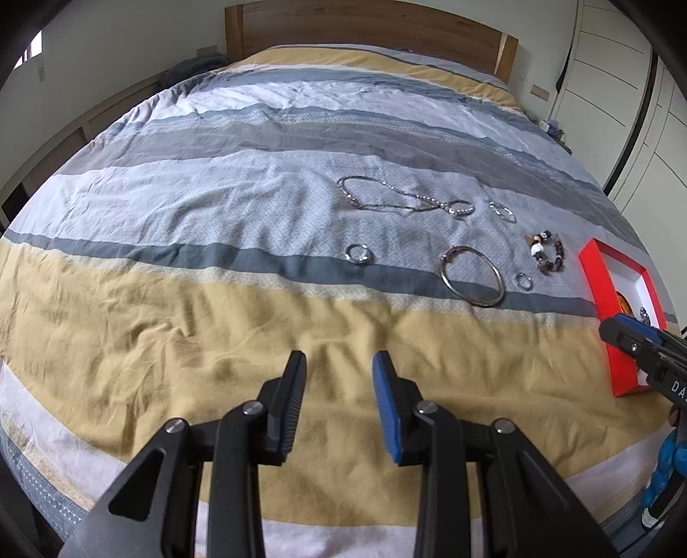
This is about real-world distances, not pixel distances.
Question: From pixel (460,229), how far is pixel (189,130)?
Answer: 51.4 centimetres

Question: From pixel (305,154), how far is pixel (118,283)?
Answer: 26.9 centimetres

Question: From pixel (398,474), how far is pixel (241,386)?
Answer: 10.8 centimetres

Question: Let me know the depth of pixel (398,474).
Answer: 12.2 centimetres

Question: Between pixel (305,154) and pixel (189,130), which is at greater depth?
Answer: Pixel (189,130)

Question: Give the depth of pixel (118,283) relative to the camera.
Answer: 18.3 centimetres

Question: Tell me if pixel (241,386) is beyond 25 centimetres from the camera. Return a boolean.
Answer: False

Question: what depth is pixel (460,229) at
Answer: 25.4 centimetres

